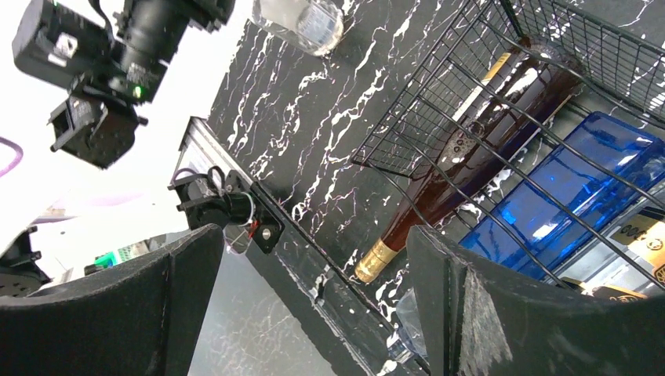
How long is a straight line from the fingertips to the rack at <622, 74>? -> 360 mm.
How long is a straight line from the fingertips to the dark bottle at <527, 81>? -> 271 mm.
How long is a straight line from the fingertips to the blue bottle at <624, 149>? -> 272 mm.
